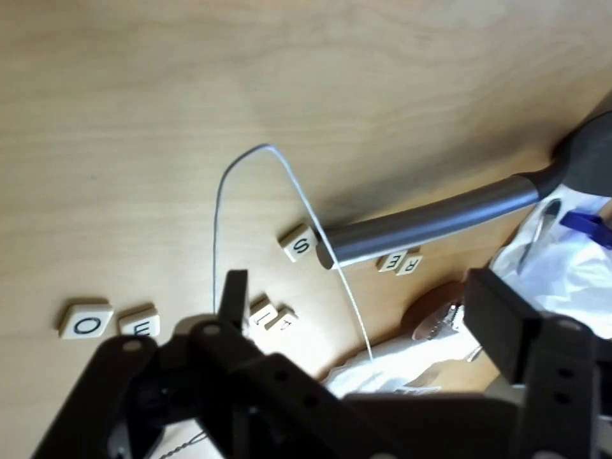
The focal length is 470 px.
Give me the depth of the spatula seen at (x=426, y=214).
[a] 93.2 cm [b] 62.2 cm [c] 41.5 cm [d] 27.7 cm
[d] 27.7 cm
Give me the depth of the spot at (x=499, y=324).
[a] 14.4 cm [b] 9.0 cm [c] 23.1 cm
[a] 14.4 cm
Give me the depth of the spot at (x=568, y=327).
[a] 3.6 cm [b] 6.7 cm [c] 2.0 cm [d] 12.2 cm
[d] 12.2 cm
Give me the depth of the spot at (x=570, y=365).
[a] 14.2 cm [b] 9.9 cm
[b] 9.9 cm
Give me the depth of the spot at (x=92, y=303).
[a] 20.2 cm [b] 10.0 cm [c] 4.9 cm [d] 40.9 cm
[a] 20.2 cm
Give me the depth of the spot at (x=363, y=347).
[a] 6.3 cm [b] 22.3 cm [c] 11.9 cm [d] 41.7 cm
[d] 41.7 cm
